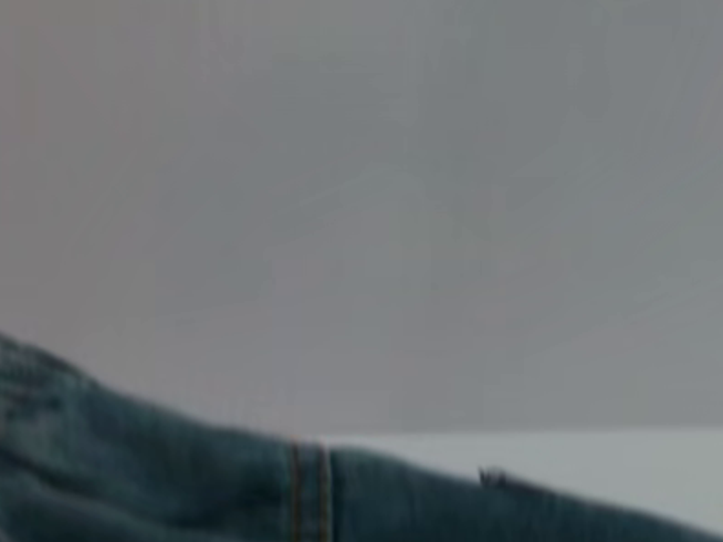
please estimate depth for the point at x=548, y=292
Roughly is fine.

About 518 millimeters from the camera.

The point at x=73, y=64 is how far from the point at x=585, y=362? Roughly is fine.

They're about 275 millimeters apart.

Distance of the point at x=73, y=64 from camera < 170 millimeters? Answer yes or no.

no

Not the pixel distance, the real one: how far is the point at x=548, y=292 from the point at x=188, y=395? Roughly is fine.

Somewhere around 172 millimeters.

what is distance between the point at x=585, y=283 and the point at x=627, y=260
Roughly is fine.

25 millimeters

